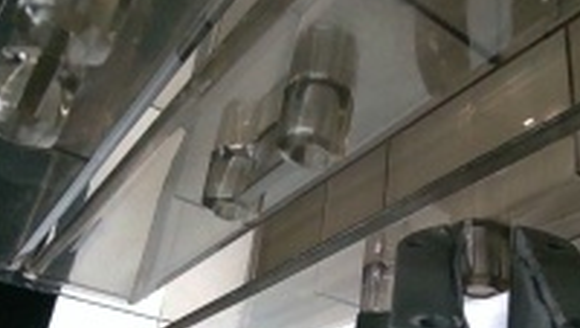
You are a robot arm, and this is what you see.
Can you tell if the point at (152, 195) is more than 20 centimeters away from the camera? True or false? false
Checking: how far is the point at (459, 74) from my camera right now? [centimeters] About 7.6 centimeters from the camera.
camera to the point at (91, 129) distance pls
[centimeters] It's about 11.7 centimeters away.
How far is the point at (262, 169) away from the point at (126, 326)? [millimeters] The distance is about 292 millimeters.
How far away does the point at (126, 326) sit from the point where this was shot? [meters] Somewhere near 0.365 meters.
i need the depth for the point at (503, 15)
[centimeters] Looks like 6.9 centimeters.
